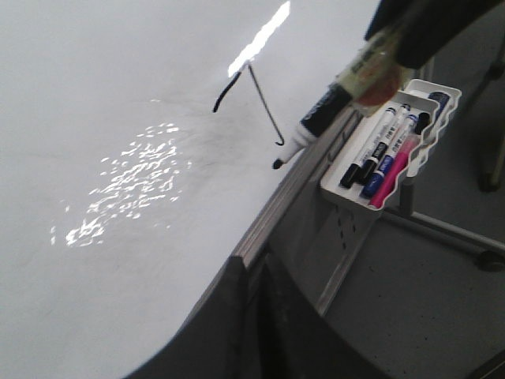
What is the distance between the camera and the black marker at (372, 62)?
~19.5 centimeters
